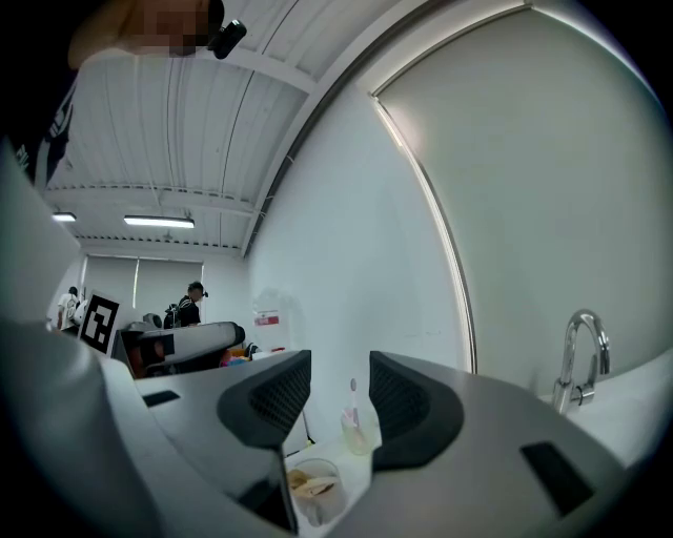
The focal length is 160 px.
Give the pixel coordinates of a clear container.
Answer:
(313, 489)

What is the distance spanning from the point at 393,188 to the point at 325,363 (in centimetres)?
93.2

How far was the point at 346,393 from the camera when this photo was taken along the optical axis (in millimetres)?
662

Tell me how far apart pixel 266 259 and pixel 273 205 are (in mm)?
748

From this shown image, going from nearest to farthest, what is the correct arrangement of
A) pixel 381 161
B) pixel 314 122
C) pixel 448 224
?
pixel 448 224 < pixel 381 161 < pixel 314 122

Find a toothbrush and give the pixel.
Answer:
(353, 396)

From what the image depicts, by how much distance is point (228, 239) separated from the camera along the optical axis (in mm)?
3220

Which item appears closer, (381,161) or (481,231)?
(481,231)

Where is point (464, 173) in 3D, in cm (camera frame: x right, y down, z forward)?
(49.5, -37.4, 47.2)

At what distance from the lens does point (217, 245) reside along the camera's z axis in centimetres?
336.9

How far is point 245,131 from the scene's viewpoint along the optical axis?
1.23 meters

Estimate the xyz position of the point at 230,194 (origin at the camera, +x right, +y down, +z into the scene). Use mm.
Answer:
(-1650, -1137, 2043)

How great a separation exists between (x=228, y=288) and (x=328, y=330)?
3611mm

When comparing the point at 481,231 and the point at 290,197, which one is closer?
the point at 481,231

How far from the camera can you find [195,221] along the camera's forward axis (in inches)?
92.60

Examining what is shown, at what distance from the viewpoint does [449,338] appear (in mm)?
369

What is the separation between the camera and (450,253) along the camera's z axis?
45.7cm

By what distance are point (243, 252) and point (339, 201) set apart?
354.8cm

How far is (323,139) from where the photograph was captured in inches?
42.08
